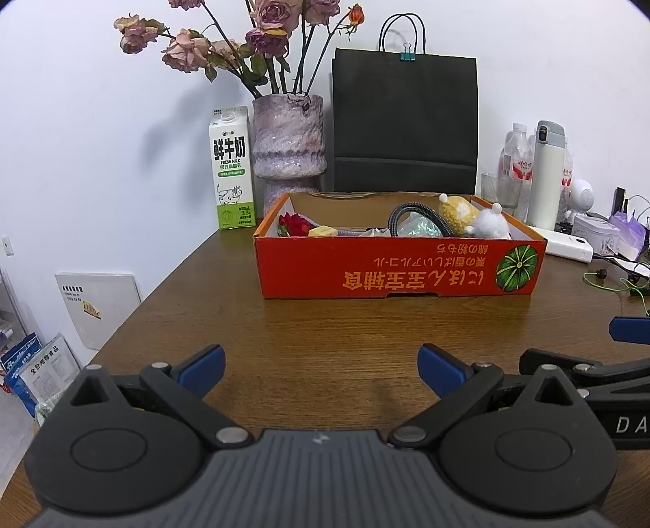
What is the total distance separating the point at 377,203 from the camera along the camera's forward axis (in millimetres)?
498

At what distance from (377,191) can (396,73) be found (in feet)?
0.715

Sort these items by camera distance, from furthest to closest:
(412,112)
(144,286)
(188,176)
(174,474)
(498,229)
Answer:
(144,286) > (188,176) > (412,112) > (498,229) > (174,474)

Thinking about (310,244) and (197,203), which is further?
(197,203)

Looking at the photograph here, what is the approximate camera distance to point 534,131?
504mm

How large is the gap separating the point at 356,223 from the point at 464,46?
467 millimetres

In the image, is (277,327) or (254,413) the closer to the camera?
(254,413)

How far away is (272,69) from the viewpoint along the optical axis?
1.357 ft

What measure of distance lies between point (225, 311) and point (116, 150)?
2.067 ft

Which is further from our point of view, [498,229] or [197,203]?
[197,203]

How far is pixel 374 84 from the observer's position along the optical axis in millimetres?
440

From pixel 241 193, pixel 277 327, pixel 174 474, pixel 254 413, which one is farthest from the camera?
pixel 241 193

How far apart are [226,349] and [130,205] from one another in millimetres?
640

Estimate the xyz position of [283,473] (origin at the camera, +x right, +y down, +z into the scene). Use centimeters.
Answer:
(-0.7, 3.8, 4.8)

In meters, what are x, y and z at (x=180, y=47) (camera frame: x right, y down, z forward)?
(-0.202, -0.321, 0.311)

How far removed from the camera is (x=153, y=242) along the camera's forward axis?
28.06 inches

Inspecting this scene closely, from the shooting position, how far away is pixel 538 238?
293 mm

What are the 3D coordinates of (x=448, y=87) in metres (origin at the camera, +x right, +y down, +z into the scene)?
(0.218, -0.316, 0.418)

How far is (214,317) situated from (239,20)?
615 millimetres

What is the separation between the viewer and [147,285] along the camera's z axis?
775 millimetres

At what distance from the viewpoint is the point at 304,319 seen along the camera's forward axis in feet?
0.953

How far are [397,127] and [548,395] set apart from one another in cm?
48.8

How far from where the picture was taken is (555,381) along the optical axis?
0.072 m
